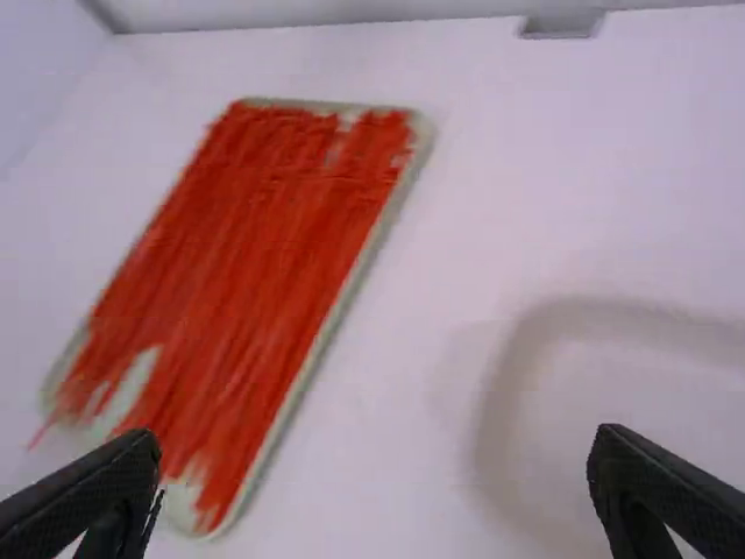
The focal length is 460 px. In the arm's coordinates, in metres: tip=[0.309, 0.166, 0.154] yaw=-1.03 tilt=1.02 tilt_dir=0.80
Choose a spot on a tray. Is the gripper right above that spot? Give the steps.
Tray: at (132, 370)
Going straight down, the gripper lands at: (511, 508)
Offset right in the picture ~ -0.306 m
Offset up in the picture ~ 0.115 m
Picture right, in the arm's axes = (cos(yaw), sin(yaw)) = (cos(-1.03), sin(-1.03)) = (0.515, -0.857)
Picture up, in the arm's axes = (-sin(yaw), cos(yaw)) = (0.857, 0.515)
Move = offset right * picture right + offset up * picture up = -0.306 * (0.515, -0.857) + 0.115 * (0.857, 0.515) = (-0.059, 0.321) m
Goal = tip + move = (0.309, 0.166) + (-0.059, 0.321) = (0.250, 0.487) m
Distance to move = sqrt((-0.059)**2 + 0.321**2) = 0.326 m
Lined up (within 0.02 m)? 0.326 >= 0.02, so no
